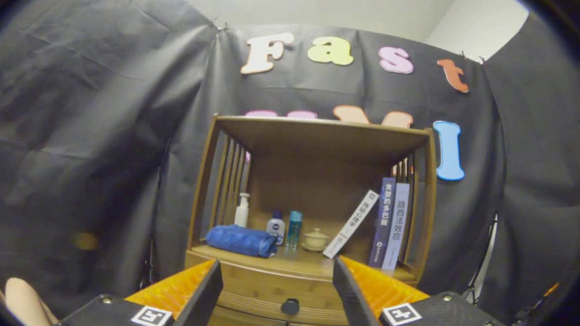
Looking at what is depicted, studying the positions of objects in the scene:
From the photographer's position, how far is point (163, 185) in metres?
0.806

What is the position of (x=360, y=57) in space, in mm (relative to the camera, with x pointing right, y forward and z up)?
(399, 1064, 681)

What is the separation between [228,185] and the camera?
65.6cm

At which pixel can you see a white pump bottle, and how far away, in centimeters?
[243, 209], 71.9 centimeters

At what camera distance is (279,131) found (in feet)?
2.005

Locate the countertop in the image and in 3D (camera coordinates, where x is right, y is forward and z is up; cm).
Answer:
(294,260), at (1.3, 51.8, -28.8)

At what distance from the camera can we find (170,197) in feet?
2.616

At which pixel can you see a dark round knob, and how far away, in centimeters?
(290, 308), 36.9 centimeters

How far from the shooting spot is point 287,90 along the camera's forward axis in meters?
1.036

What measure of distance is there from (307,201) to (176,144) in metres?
0.623

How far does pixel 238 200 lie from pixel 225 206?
97 mm

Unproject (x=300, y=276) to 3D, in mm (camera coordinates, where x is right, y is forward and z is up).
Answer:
(25, 408, -272)

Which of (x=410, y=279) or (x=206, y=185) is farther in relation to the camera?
(x=206, y=185)

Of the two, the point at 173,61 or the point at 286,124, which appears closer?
the point at 286,124

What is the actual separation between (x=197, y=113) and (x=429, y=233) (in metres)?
1.019

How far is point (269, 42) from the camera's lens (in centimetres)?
117.0

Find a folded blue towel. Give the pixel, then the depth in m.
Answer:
(242, 240), 0.505 m

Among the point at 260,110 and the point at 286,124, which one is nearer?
the point at 286,124

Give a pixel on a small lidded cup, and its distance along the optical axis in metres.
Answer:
(314, 239), 0.652 metres

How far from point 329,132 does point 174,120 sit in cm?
71.5

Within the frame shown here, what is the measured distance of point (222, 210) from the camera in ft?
2.059

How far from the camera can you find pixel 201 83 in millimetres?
1019
